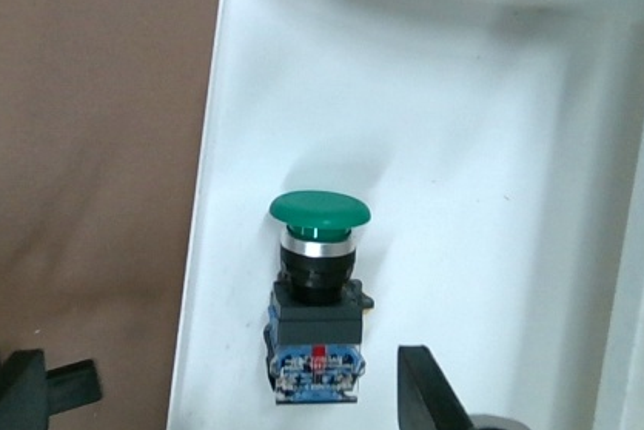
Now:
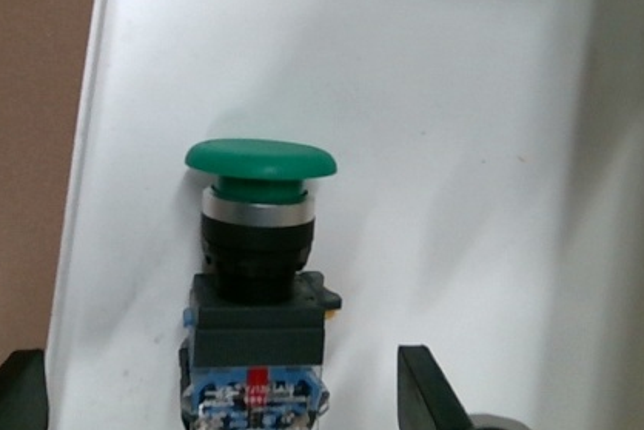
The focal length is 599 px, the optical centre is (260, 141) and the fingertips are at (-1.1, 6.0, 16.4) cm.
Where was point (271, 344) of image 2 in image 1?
[327, 331]
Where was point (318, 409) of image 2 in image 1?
[358, 372]
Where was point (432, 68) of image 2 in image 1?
[440, 135]
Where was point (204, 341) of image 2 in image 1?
[283, 329]
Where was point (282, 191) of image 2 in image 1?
[334, 234]
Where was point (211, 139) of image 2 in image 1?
[285, 192]
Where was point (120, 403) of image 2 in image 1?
[224, 366]
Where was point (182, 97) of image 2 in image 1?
[264, 162]
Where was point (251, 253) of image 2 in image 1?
[314, 273]
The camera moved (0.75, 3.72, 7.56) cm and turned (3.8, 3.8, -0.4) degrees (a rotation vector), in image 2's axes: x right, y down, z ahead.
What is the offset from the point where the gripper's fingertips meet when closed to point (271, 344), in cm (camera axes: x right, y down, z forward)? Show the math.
Match in image 1: (327, 331)
Lens distortion: small
With the camera's turn undone = (327, 331) rotated by (-3.8, -3.8, 0.4) degrees = (287, 375)
Parallax in y = 375 - 344 = 31 px
Pixels from centre = 375 - 141 = 234 px
Depth = (focal length * move down - pixels from centre * move ahead) / parallax = (599 * 3.72 - 234 * 7.56) / 31 = (2228.28 - 1769.04) / 31 = 459.24 / 31 = 14.8 cm
Right of the camera = (x - centre x) * depth / focal length = (271 - 260) * 14.8 / 599 = 0.3 cm
Down from the camera = (y - centre y) * depth / focal length = (344 - 141) * 14.8 / 599 = 5.0 cm
From the fingertips = (right, down, depth) - fingertips = (0.3, 5.0, 14.8) - (-1.1, 6.0, 16.4) = (1.4, -1.0, -1.6) cm
Between the fingers? maybe
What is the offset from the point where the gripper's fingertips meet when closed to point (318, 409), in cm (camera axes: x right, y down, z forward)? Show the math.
Match in image 1: (358, 372)
Lens distortion: small
With the camera's turn undone = (358, 372) rotated by (-3.8, -3.8, 0.4) degrees = (318, 417)
Parallax in y = 417 - 409 = 8 px, too small to triangulate
Estimated depth: about 15.2 cm
Right of the camera = (x - centre x) * depth / focal length = (318 - 260) * 15.2 / 599 = 1.5 cm
Down from the camera = (y - centre y) * depth / focal length = (409 - 141) * 15.2 / 599 = 6.8 cm
From the fingertips = (right, down, depth) - fingertips = (1.5, 6.8, 15.2) - (-1.1, 6.0, 16.4) = (2.6, 0.8, -1.2) cm
Between the fingers? maybe
